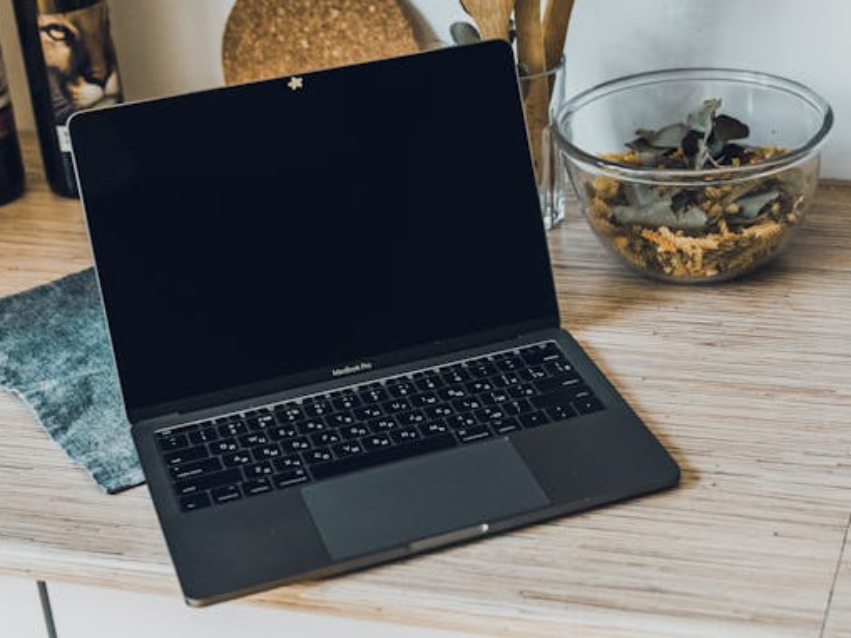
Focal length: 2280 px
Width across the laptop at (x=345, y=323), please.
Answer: 0.32 metres.
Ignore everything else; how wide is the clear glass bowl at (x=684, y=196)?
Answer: 0.18 metres.
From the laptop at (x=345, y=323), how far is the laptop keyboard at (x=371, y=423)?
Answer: 0.09 metres.
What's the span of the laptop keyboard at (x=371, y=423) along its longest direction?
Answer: 0.27 metres.
